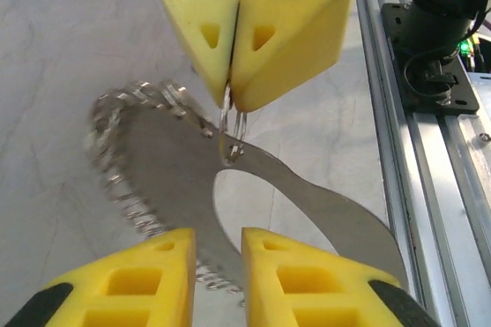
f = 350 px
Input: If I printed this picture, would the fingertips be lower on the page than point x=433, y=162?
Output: yes
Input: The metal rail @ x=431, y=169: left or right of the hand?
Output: right
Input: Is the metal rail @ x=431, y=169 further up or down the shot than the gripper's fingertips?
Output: up
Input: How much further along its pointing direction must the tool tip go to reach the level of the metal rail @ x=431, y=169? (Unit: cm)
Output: 18.5
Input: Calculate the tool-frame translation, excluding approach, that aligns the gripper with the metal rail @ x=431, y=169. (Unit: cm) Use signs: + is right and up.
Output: [19.2, -10.4]
